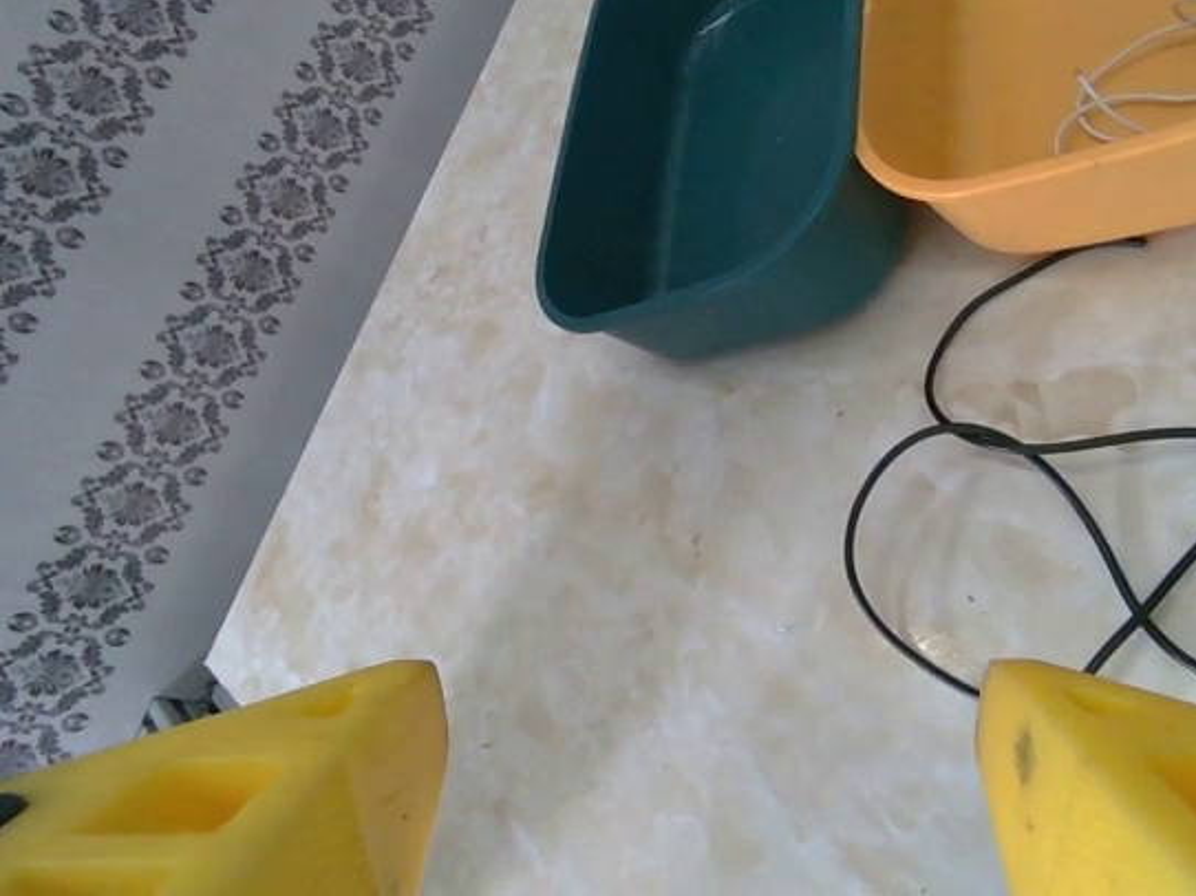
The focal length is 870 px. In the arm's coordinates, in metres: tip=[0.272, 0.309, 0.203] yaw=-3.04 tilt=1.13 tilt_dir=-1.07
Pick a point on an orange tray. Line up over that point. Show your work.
Orange tray: pixel (967, 62)
Going straight down, the gripper lands at: (1177, 805)
Error right in the picture ~ -0.005 m
Error up in the picture ~ 0.272 m
Picture right, in the arm's axes = (cos(yaw), sin(yaw)) = (cos(-3.04), sin(-3.04)) = (-0.995, -0.101)
Picture up, in the arm's axes = (-sin(yaw), cos(yaw)) = (0.101, -0.995)
Move = error right * picture right + error up * picture up = -0.005 * (-0.995, -0.101) + 0.272 * (0.101, -0.995) = (0.032, -0.270) m
Target = tip + move = (0.272, 0.309) + (0.032, -0.270) = (0.304, 0.039) m
Length of the move = sqrt(0.032**2 + (-0.270)**2) = 0.272 m
Already lined up (within 0.02 m)? 0.272 >= 0.02, so no
